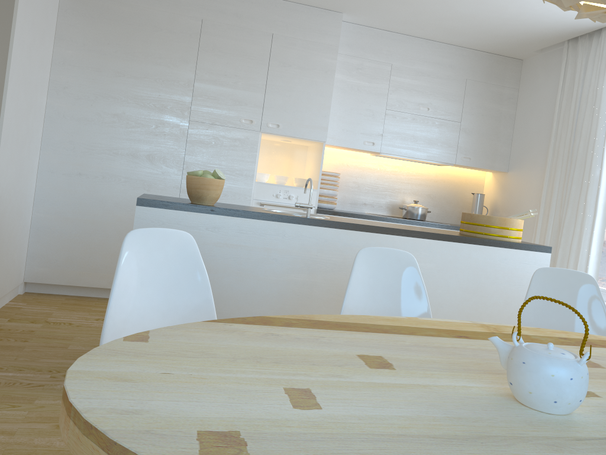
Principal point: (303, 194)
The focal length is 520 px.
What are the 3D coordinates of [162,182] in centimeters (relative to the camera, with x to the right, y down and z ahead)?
(-116, -10, 433)

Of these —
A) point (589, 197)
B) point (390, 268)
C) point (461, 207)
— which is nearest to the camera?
point (390, 268)

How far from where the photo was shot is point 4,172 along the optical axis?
3.31m

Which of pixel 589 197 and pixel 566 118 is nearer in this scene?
pixel 589 197

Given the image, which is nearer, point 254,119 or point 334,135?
point 254,119

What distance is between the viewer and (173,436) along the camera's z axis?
28.3 inches

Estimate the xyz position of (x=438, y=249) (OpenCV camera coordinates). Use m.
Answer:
(0.77, 0.31, 2.97)

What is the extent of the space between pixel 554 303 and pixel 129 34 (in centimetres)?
363

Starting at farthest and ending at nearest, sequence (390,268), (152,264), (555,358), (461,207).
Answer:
(461,207) → (390,268) → (152,264) → (555,358)

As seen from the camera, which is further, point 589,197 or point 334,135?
point 334,135

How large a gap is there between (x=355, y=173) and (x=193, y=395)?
15.0 ft

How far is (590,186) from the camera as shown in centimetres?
413

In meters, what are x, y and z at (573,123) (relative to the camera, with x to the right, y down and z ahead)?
(2.28, -0.60, 4.42)

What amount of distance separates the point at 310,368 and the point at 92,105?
3.70 meters

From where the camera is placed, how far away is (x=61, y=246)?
416 centimetres

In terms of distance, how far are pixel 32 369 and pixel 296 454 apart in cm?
246

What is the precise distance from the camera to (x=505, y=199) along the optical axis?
17.4ft

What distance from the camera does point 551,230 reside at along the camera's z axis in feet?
14.8

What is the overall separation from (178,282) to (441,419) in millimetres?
1107

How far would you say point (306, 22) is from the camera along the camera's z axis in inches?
180

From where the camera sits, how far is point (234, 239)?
2690mm

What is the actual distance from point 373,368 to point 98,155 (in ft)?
11.9

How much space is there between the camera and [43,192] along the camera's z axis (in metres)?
4.12
